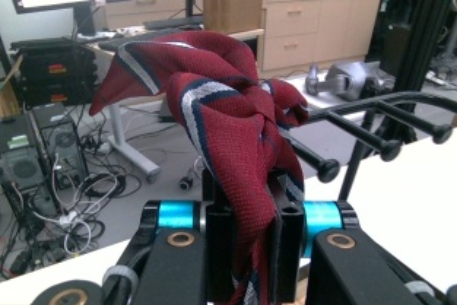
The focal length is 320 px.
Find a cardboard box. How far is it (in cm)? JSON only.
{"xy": [232, 16], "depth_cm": 143.3}
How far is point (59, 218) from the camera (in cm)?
136.3
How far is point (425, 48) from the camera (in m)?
1.214
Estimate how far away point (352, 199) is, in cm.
43.2
